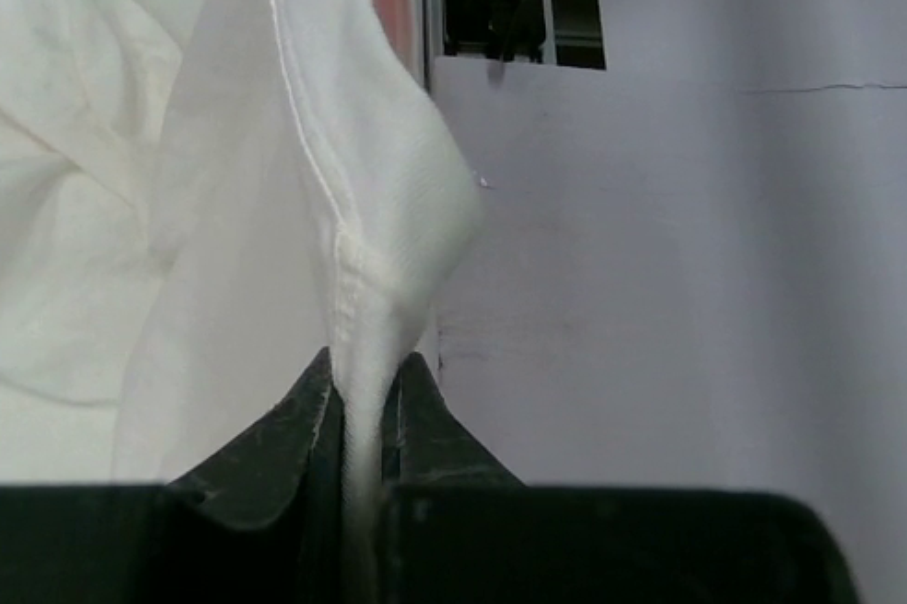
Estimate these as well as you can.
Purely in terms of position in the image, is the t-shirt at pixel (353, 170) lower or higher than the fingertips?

The t-shirt at pixel (353, 170) is higher in the image.

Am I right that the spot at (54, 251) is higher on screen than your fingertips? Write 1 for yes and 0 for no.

1.

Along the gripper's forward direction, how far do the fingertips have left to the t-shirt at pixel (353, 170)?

Around 11 millimetres forward.

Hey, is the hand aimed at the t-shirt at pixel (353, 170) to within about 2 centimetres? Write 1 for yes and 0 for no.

0

